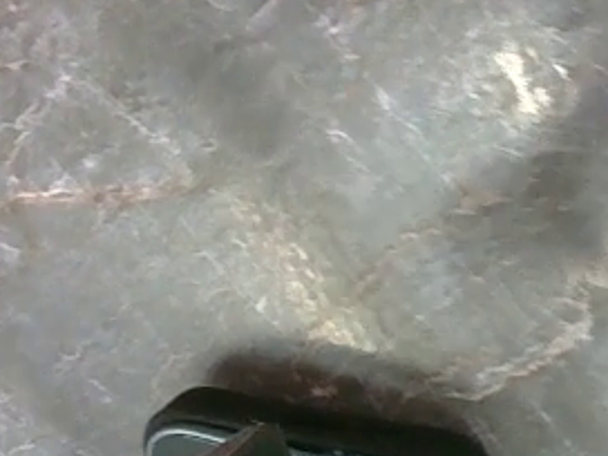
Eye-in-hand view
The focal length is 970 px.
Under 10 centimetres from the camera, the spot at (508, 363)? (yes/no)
No.

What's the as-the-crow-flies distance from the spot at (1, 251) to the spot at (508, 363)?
12.0 centimetres.

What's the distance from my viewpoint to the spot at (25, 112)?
22.0 centimetres.

